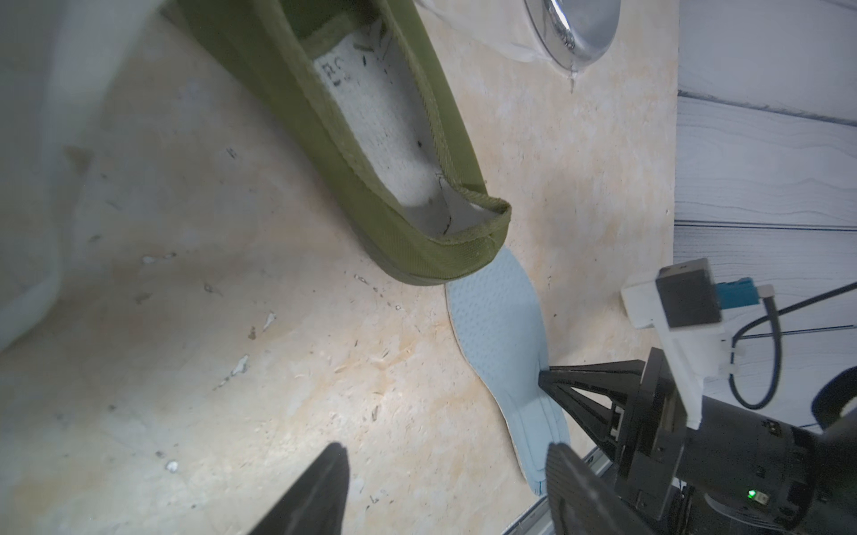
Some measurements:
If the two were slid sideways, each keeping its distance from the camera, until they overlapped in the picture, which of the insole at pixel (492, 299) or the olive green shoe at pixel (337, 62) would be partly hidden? the insole
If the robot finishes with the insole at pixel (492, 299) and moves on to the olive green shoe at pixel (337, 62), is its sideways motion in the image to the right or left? left
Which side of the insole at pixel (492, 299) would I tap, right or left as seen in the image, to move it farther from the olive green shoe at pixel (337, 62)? left
